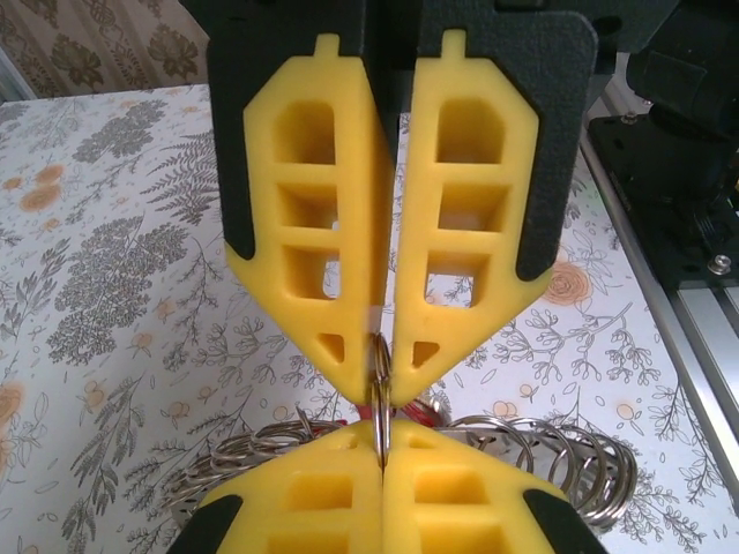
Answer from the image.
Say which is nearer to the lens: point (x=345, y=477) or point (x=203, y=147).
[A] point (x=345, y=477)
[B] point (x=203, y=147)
[A] point (x=345, y=477)
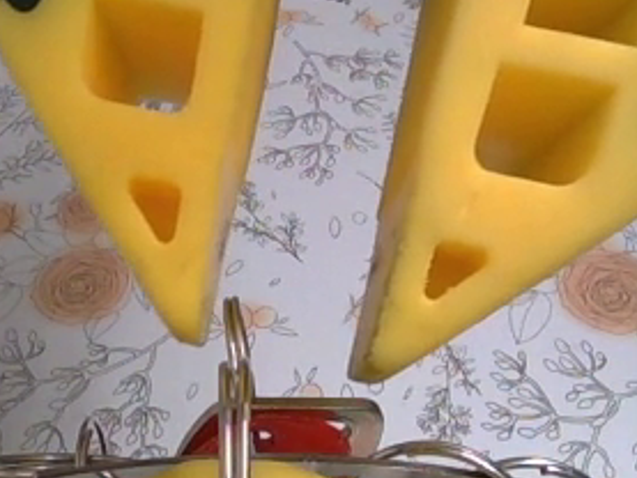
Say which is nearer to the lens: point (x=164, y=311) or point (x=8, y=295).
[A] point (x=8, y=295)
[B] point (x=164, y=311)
[B] point (x=164, y=311)
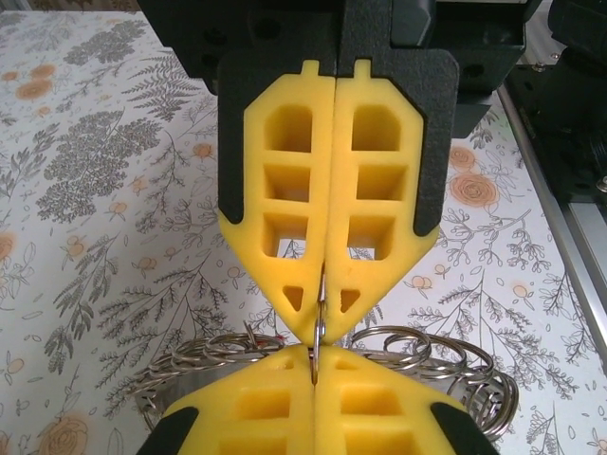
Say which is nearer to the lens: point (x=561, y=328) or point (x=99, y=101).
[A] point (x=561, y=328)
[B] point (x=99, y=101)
[A] point (x=561, y=328)
